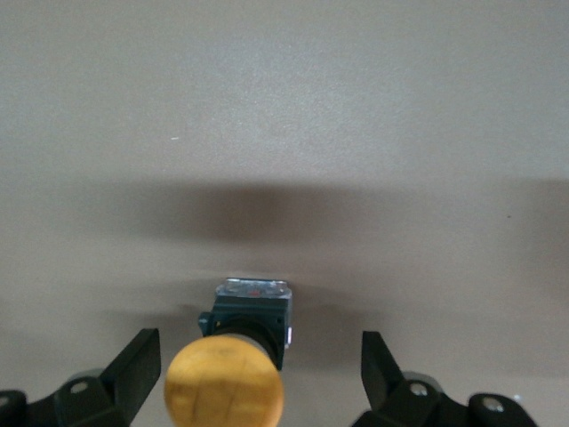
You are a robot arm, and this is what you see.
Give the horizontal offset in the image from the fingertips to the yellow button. Measured left/right from the fingertips, the yellow button sits 9mm to the left.
